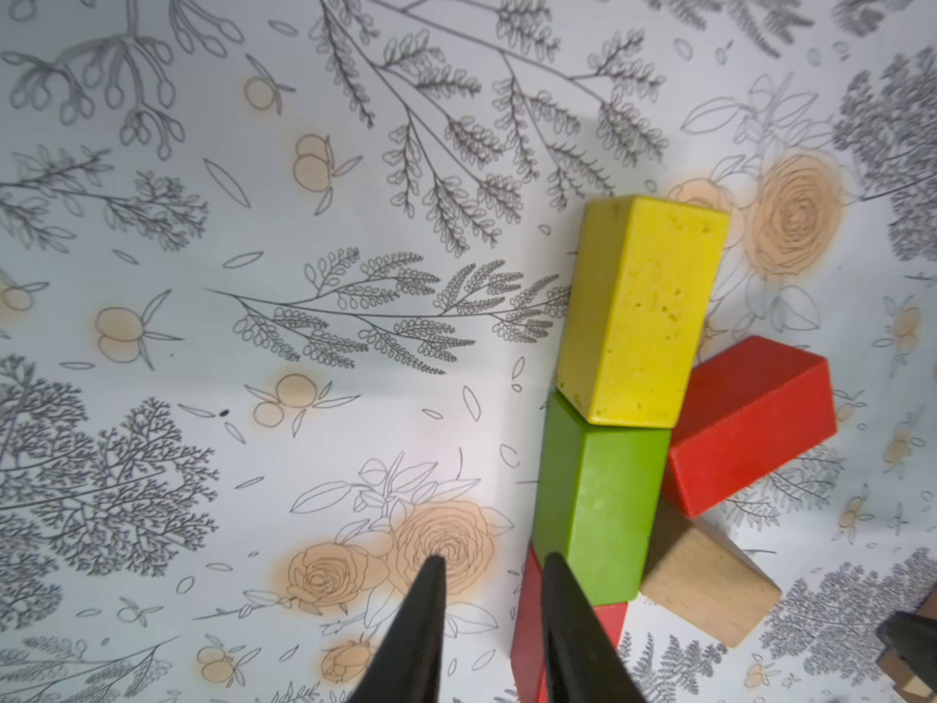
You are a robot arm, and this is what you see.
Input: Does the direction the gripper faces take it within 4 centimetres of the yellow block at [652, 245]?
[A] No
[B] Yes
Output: [A]
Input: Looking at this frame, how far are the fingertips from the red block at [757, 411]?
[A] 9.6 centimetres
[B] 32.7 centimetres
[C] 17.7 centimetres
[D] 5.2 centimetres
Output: [A]
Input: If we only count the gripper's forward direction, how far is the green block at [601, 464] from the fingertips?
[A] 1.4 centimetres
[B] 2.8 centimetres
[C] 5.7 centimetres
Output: [B]
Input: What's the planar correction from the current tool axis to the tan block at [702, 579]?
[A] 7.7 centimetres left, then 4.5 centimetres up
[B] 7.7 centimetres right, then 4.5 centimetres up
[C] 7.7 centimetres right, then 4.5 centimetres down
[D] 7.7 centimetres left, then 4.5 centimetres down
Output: [C]
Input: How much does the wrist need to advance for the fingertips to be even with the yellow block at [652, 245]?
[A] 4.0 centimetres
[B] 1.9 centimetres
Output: [A]
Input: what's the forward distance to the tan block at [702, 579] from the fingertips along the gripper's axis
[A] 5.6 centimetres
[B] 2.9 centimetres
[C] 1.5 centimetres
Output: [B]
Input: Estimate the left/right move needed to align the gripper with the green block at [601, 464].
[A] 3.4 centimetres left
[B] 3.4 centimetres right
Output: [B]
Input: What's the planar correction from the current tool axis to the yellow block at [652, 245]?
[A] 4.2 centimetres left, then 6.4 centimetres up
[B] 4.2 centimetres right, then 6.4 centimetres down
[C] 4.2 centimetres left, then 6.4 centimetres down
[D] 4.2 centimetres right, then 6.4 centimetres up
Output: [D]
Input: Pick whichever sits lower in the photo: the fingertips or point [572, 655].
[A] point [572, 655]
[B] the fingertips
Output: [A]
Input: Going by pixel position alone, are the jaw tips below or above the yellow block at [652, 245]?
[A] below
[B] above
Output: [A]
